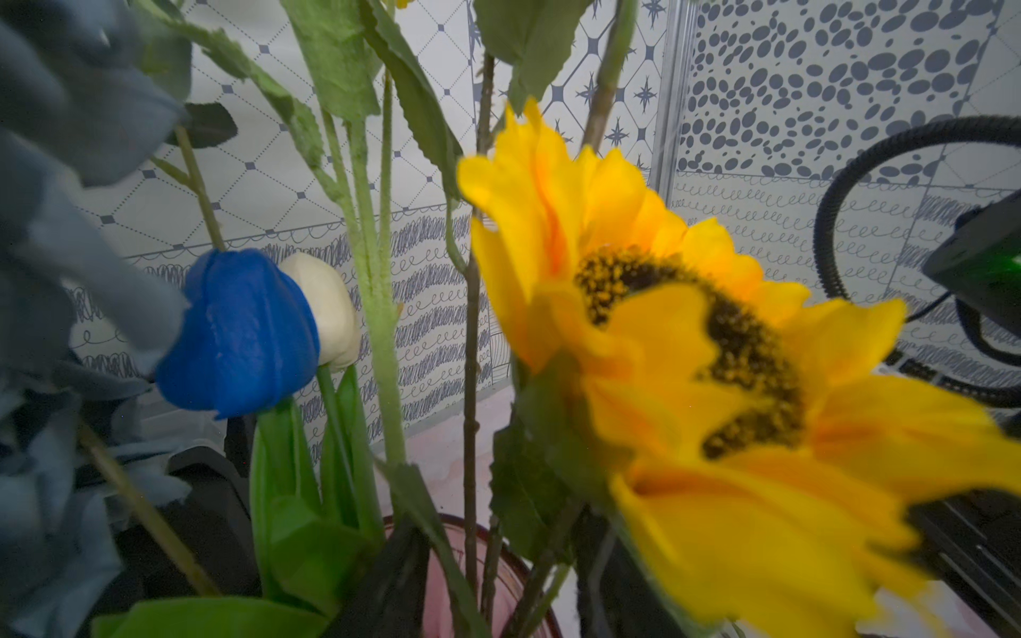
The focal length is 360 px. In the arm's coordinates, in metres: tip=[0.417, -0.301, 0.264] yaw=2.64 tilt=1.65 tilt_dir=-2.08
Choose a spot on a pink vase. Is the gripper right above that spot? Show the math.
Pink vase: pixel (437, 596)
Going straight down, the gripper lands at: (504, 512)
Error right in the image ≈ -0.023 m
Error up in the image ≈ 0.003 m
Image right, in the arm's axes = (cos(yaw), sin(yaw)) = (cos(2.64), sin(2.64)) = (-0.877, 0.481)
Image up, in the arm's axes = (-sin(yaw), cos(yaw)) = (-0.481, -0.877)
Move = error right × image right + error up × image up = -0.023 × (-0.877, 0.481) + 0.003 × (-0.481, -0.877) = (0.019, -0.014) m
Target = tip + move = (0.417, -0.301) + (0.019, -0.014) = (0.436, -0.315) m
Length of the move = √(0.019² + (-0.014)²) = 0.024 m
Lined up (within 0.02 m)? 0.024 ≥ 0.02, so no
